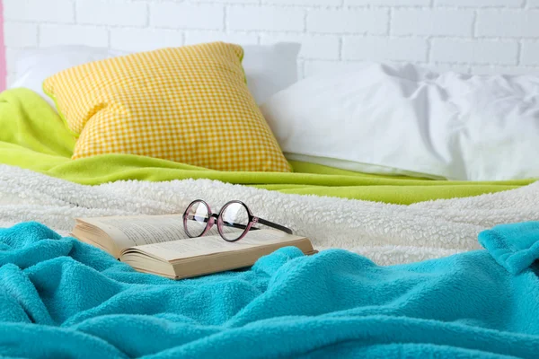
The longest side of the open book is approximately 0.28 m.
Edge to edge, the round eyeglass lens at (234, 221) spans 0.05 m.
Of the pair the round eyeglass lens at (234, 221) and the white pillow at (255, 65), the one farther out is the white pillow.
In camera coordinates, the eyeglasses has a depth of 1.27 m.
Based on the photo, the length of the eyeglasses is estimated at 0.13 m.
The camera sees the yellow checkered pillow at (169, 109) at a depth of 1.73 m.
